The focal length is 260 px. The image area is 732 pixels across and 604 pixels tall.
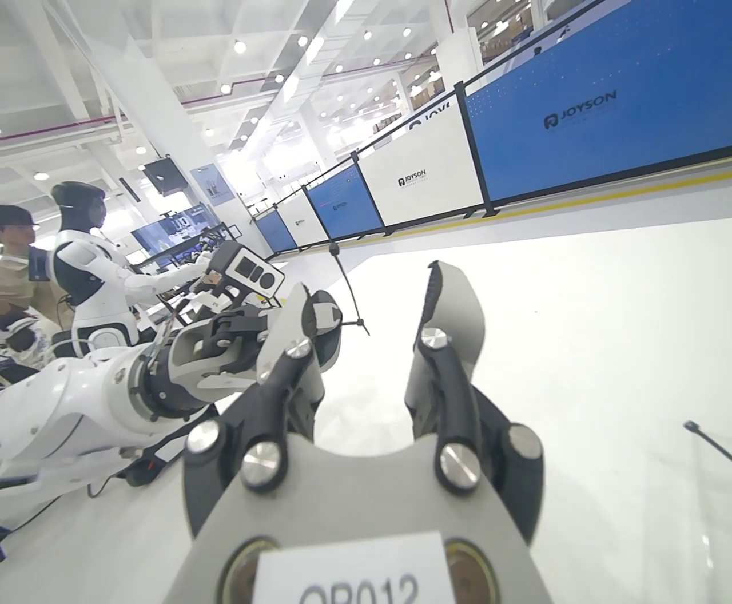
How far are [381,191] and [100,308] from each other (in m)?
2.345

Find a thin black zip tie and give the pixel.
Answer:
(348, 287)

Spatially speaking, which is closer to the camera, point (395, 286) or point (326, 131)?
point (395, 286)

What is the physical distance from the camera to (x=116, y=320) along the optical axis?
3.672 feet

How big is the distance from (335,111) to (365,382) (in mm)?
6161

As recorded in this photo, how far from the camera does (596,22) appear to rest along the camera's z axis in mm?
1284

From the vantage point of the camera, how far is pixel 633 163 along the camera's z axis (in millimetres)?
1476

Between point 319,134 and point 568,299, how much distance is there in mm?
6009

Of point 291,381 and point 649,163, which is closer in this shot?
point 291,381

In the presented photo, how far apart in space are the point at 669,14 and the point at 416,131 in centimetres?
145.3

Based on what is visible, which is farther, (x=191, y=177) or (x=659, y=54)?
(x=191, y=177)

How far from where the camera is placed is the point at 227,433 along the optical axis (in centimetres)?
6.8

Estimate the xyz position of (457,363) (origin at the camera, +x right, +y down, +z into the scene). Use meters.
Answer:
(0.024, 0.025, 0.080)

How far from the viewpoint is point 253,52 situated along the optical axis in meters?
3.820

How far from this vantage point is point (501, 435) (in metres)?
0.068

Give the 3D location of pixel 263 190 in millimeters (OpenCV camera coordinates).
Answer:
(-2422, -1925, 5269)

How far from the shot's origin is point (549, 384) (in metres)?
0.250

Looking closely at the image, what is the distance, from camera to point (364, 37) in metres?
4.421
